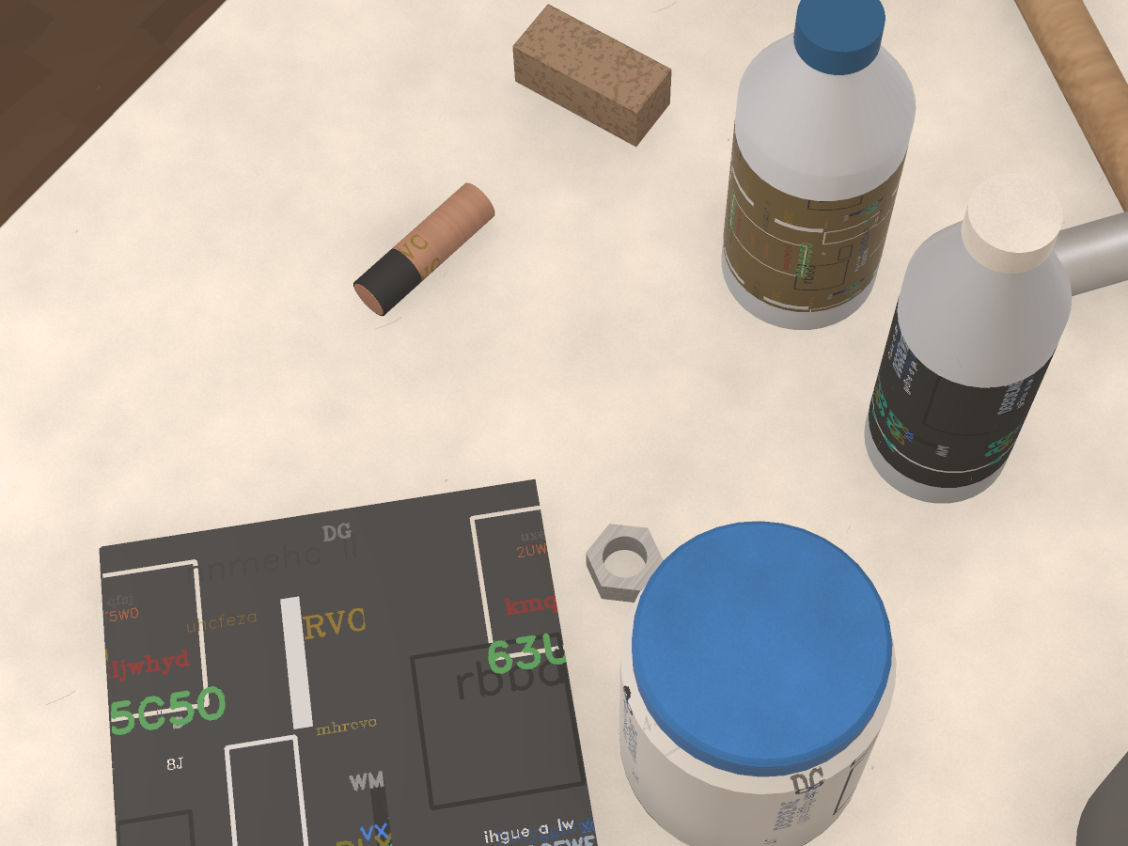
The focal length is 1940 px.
Let me know the depth of the bottle at (816, 166). Report lengths in millimeters. Answer: 687 mm
Depth reading at the nut at (618, 542), in millimeters? Answer: 741 mm
Report the depth value at the box at (592, 74). Report lengths in millimeters. Answer: 815 mm
How far is the surface at (7, 547) from where the picture was taken, in millimeters? Answer: 755 mm
